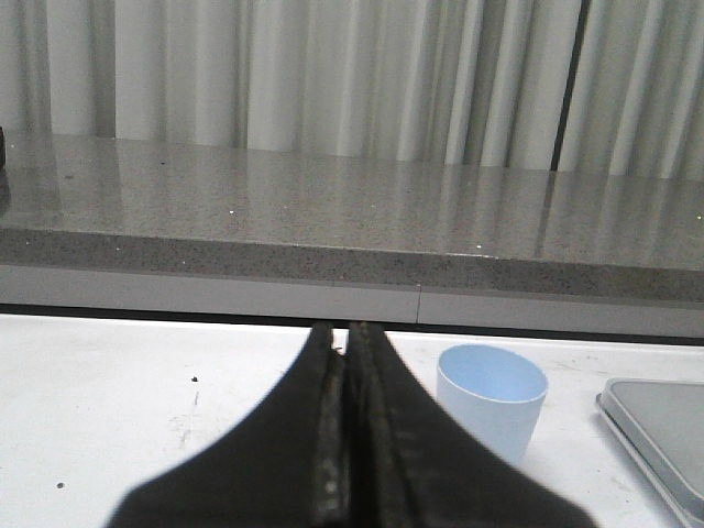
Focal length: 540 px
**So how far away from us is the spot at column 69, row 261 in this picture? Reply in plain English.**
The camera is separated from the spot at column 69, row 261 by 22.3 in.

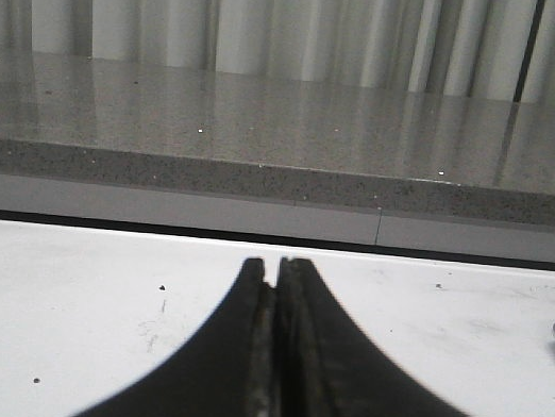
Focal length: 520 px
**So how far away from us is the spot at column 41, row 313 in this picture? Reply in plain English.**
The camera is separated from the spot at column 41, row 313 by 17.5 in.

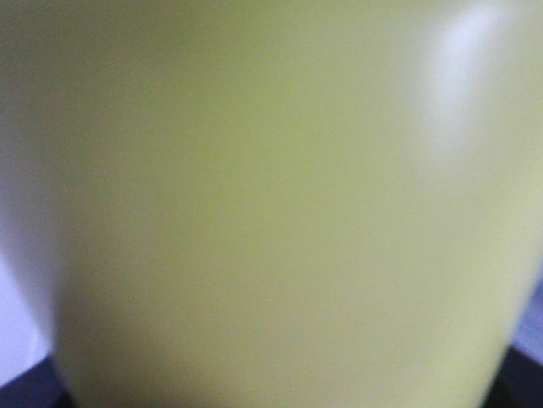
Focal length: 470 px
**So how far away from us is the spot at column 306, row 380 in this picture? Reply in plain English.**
The camera is separated from the spot at column 306, row 380 by 3.0 in.

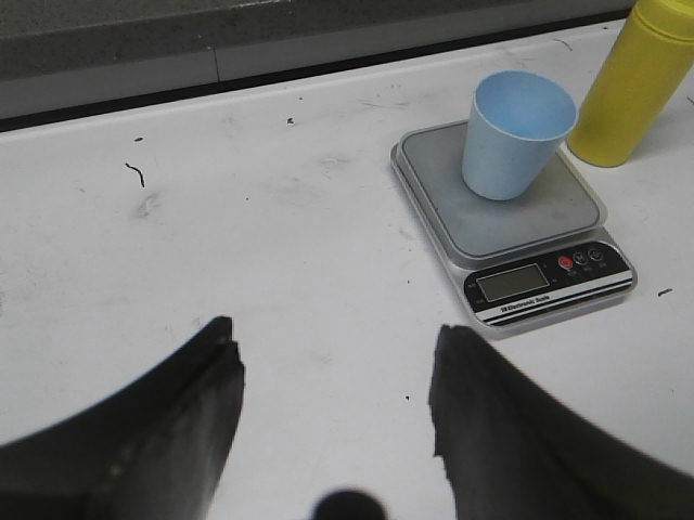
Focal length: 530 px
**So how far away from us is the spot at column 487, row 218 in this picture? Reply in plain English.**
The camera is separated from the spot at column 487, row 218 by 17.0 in.

